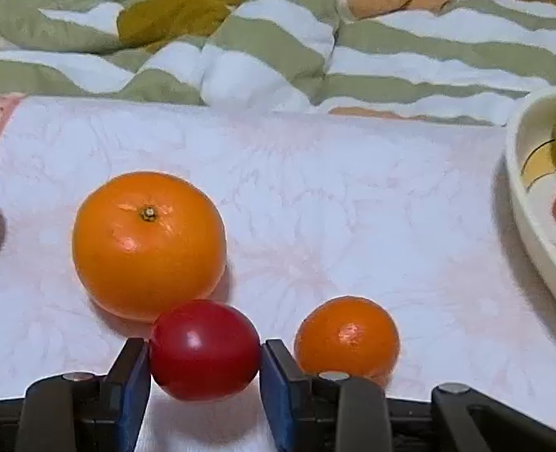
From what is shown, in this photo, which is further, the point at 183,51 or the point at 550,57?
the point at 550,57

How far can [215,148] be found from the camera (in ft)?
0.901

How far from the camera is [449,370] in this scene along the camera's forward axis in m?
0.212

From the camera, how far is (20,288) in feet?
0.686

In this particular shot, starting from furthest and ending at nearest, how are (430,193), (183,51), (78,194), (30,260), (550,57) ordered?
1. (550,57)
2. (183,51)
3. (430,193)
4. (78,194)
5. (30,260)

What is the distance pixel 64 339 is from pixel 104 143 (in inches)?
4.35

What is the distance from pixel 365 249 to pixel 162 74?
356 millimetres

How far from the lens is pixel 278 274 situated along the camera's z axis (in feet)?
0.759

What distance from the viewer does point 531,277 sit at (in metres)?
0.247

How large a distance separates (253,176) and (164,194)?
77 millimetres

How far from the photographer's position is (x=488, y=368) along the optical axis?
21.4cm

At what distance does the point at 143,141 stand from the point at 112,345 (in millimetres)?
114

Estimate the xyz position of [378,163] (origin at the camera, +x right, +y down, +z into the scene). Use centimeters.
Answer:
(5.2, -3.2, 28.2)

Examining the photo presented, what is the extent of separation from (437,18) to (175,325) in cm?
78.3

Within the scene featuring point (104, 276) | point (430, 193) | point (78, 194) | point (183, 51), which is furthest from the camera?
point (183, 51)

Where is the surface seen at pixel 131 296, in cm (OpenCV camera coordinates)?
(-5.0, 2.5, 18.6)

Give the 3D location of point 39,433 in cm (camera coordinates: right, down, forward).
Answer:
(-3.6, 3.2, 7.5)

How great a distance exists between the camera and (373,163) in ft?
0.924

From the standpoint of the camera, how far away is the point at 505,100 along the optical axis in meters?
0.584

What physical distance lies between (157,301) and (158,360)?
0.185ft

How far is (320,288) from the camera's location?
0.229m

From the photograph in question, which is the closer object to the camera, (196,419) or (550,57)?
(196,419)

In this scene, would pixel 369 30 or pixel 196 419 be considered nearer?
pixel 196 419
